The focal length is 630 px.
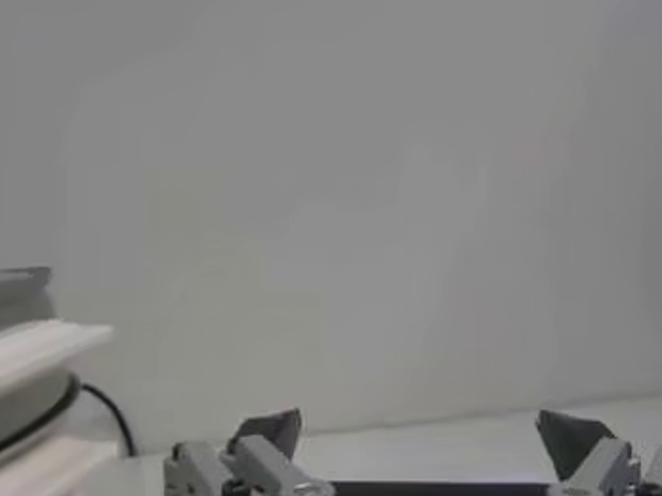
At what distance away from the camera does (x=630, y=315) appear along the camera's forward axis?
569 millimetres

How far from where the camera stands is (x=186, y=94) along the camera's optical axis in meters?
0.610

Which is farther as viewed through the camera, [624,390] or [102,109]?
[102,109]

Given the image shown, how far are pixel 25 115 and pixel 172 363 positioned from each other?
277 mm

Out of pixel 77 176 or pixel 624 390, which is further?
pixel 77 176

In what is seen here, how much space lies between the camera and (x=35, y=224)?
2.156 ft

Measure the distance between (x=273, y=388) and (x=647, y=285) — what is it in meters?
0.371

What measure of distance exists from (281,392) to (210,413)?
7.6 cm

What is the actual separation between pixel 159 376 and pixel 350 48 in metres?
0.365

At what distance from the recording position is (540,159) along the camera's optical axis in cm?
56.4

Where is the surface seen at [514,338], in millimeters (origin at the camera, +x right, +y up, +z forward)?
(175, -86, 586)

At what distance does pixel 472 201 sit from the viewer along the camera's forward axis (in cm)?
57.7

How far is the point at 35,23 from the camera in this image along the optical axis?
629 mm

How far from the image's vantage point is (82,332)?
311mm

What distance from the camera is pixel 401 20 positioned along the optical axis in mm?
567

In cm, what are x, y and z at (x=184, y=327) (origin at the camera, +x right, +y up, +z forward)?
(-14.2, -7.8, 63.3)

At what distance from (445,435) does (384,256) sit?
17.5cm

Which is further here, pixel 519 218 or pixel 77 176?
pixel 77 176

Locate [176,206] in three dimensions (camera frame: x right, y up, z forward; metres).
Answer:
(-0.147, 0.038, 0.627)

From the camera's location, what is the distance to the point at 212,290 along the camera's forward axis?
24.60 inches

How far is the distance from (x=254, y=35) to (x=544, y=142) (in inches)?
11.00
